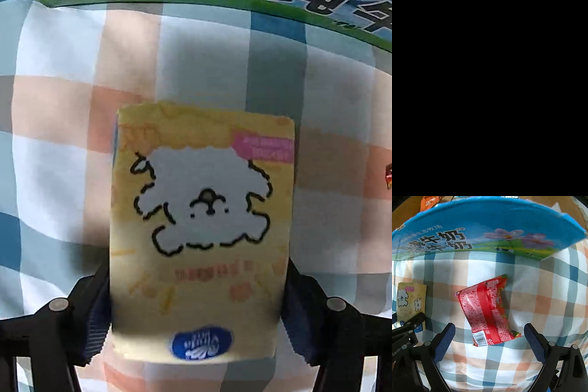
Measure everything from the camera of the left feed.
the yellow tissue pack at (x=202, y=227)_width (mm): 63
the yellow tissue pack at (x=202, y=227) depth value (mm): 90
